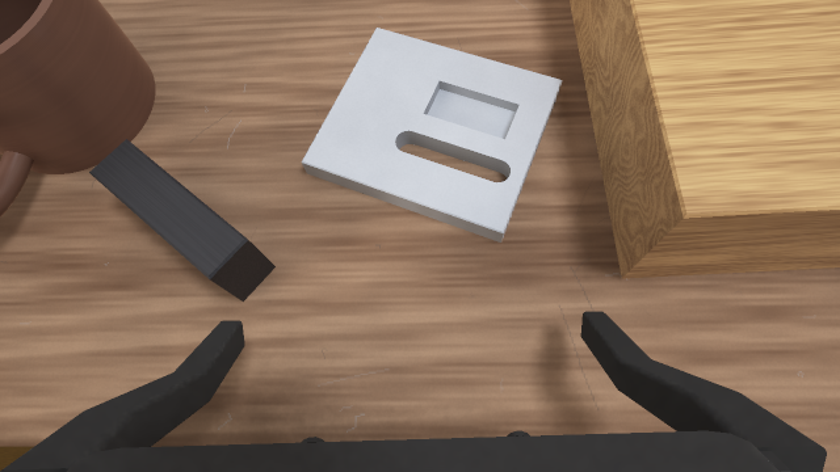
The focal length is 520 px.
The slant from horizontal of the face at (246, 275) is 90°.
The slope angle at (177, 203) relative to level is 0°.
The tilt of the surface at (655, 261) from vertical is 0°.
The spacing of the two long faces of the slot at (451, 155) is 1.0cm.
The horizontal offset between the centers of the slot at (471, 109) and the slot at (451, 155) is 2.3cm.
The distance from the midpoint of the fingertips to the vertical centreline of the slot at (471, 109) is 9.5cm.
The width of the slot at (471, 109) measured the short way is 1.7cm.
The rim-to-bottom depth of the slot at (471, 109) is 0.5cm.
